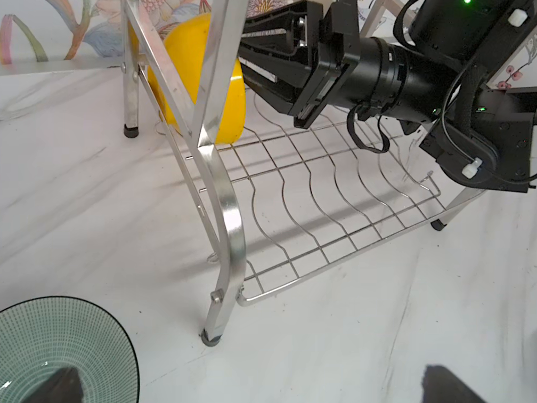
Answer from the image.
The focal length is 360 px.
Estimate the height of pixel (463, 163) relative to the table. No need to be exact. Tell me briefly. Its height is 146 mm.
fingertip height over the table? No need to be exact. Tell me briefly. The drop is 211 mm.
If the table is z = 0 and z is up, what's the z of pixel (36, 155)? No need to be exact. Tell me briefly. It's 0 mm up.
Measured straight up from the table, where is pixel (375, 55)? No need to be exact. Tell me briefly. It's 175 mm up.
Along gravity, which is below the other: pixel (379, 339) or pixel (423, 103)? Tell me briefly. Pixel (379, 339) is lower.
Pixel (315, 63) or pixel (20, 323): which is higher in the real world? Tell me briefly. Pixel (315, 63) is higher.
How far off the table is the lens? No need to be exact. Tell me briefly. It's 313 mm up.
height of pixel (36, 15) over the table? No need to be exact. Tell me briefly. Its height is 36 mm.
